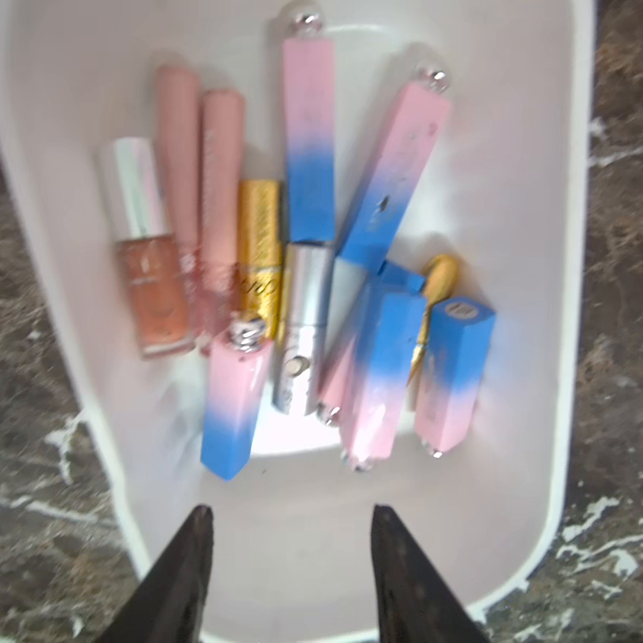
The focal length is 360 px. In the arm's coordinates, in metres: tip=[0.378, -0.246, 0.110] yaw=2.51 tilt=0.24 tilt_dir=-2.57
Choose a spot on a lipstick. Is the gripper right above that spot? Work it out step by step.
Lipstick: pixel (419, 110)
Spot straight below the gripper: (278, 393)
Gap right in the image ~ 0.057 m
Gap up in the image ~ 0.112 m
Image right, in the arm's axes = (cos(yaw), sin(yaw)) = (cos(2.51), sin(2.51)) = (-0.807, 0.590)
Image up, in the arm's axes = (-sin(yaw), cos(yaw)) = (-0.590, -0.807)
Move = gap right * image right + gap up * image up = 0.057 * (-0.807, 0.590) + 0.112 * (-0.590, -0.807) = (-0.112, -0.057) m
Goal = tip + move = (0.378, -0.246) + (-0.112, -0.057) = (0.266, -0.303) m
Distance to move = sqrt((-0.112)**2 + (-0.057)**2) = 0.126 m
Lined up (within 0.02 m)? 0.126 >= 0.02, so no
